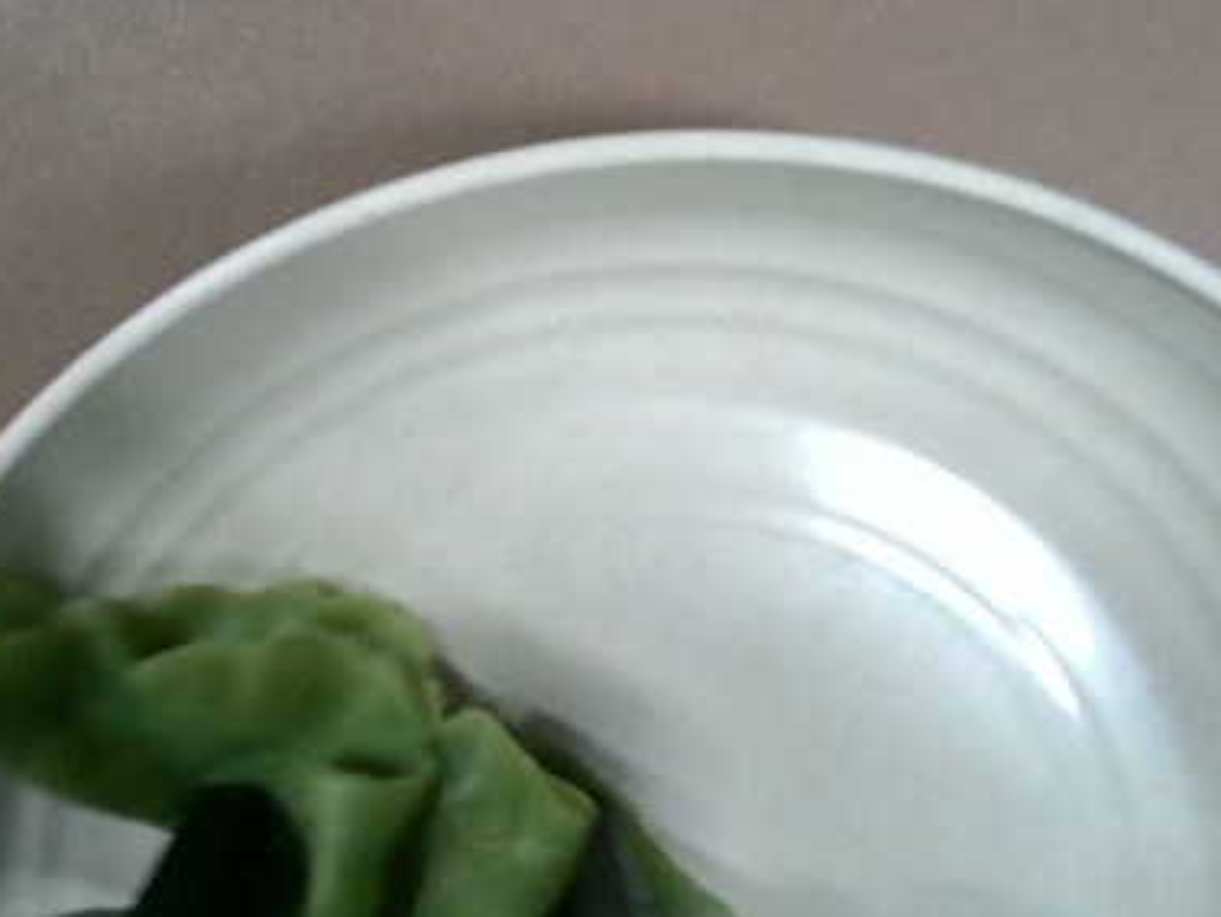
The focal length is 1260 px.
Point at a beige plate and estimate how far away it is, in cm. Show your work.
Location: (895, 607)
Edge pixels: (701, 872), (1010, 183)
Apparent size = sqrt((1010 - 701)**2 + (872 - 183)**2) = 755 px
Actual size ~ 8.8 cm
Distance from the camera = focal length * actual size / apparent size = 1260 * 8.8 / 755 = 14.7 cm
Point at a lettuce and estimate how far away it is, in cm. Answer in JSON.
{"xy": [247, 737], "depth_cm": 13.3}
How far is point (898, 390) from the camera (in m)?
0.14
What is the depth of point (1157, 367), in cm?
13.1
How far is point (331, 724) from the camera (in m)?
0.13
